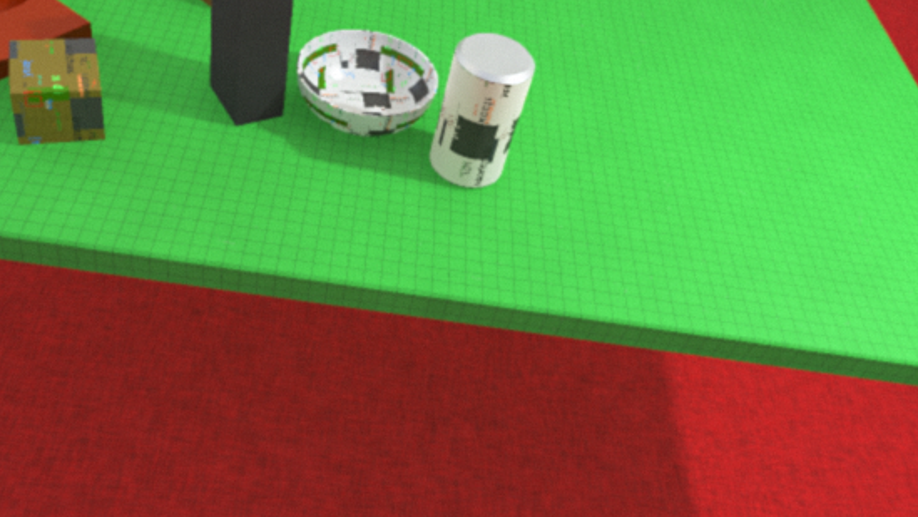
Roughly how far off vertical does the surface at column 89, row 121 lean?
0°.

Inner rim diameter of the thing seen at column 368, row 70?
5 in.

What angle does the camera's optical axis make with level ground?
46°.

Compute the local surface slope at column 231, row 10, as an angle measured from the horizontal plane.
90°.

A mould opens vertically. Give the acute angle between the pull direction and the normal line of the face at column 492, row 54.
0°.

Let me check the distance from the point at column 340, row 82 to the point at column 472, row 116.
7 in.

